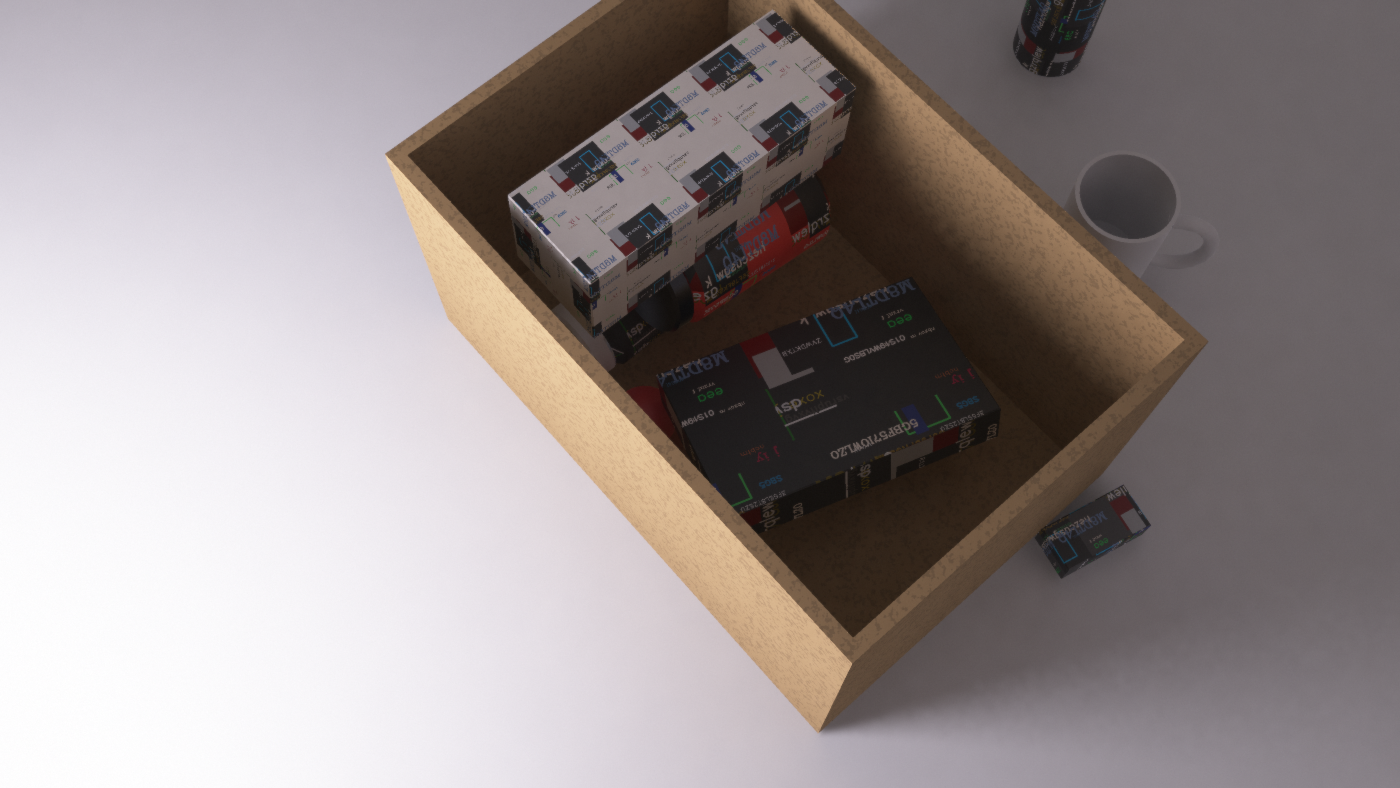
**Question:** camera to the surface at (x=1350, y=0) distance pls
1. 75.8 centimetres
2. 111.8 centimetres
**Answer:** 2.

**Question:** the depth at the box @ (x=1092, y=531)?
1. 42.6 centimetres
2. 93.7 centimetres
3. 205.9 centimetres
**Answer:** 2.

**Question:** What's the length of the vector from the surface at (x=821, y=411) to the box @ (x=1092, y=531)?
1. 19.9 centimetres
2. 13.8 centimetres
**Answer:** 1.

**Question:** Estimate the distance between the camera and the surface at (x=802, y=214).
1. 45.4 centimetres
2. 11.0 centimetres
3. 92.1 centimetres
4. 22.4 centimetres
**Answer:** 3.

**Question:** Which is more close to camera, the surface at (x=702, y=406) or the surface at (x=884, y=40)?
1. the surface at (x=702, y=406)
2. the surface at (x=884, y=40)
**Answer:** 1.

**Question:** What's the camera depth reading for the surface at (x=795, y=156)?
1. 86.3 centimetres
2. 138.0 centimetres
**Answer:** 1.

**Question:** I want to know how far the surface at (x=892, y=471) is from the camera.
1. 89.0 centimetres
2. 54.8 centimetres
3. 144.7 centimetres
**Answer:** 1.

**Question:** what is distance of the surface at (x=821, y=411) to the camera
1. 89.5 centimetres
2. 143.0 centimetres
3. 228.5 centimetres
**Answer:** 1.

